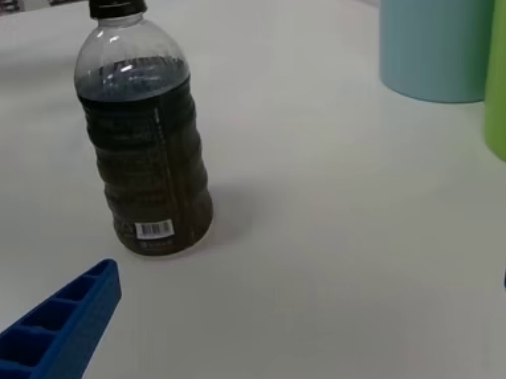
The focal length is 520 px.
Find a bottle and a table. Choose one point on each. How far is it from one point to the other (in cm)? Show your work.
Bottle: at (141, 131), depth ≈ 30.3 cm
Table: at (342, 357), depth ≈ 27.8 cm
Gap in the image plane ≈ 16.7 cm
Depth gap = 30.3 - 27.8 = 2.5 cm
Total distance = √(gap in the image plane² + depth gap²) = √(16.7² + 2.5²) = 16.9 cm
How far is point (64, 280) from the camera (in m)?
0.336
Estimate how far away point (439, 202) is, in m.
0.395
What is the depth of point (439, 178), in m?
0.422
